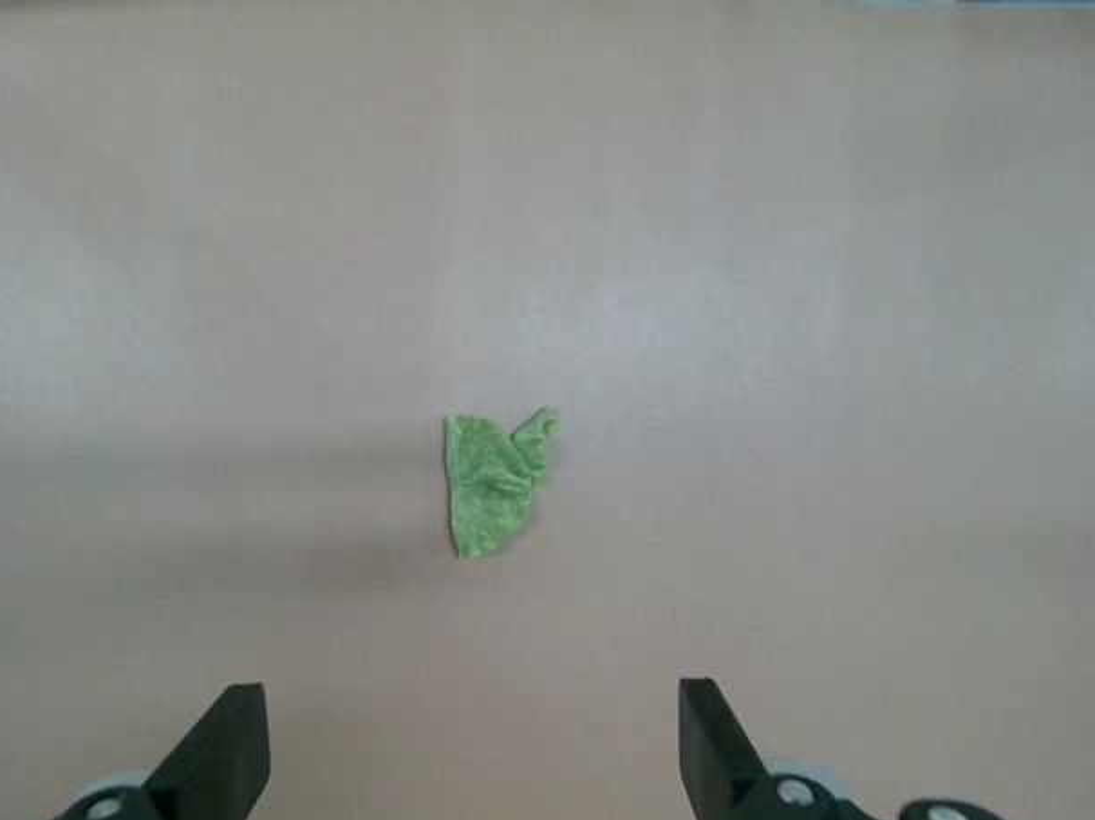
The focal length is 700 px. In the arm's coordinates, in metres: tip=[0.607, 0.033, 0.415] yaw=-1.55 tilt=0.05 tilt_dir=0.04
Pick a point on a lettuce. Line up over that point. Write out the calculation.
Lettuce: pixel (496, 483)
Spot straight below the gripper: (504, 478)
Gap right in the picture ≈ -0.007 m
Gap up in the picture ≈ -0.005 m
Picture right, in the arm's axes = (cos(yaw), sin(yaw)) = (cos(-1.55), sin(-1.55)) = (0.021, -1.000)
Picture up, in the arm's axes = (-sin(yaw), cos(yaw)) = (1.000, 0.021)
Move = gap right · picture right + gap up · picture up = -0.007 · (0.021, -1.000) + (-0.005) · (1.000, 0.021) = (-0.005, 0.007) m
Target = tip + move = (0.607, 0.033) + (-0.005, 0.007) = (0.602, 0.040) m
Length of the move = √((-0.005)² + 0.007²) = 0.009 m
Lined up before moving (within 0.02 m)? 0.009 < 0.02, so yes
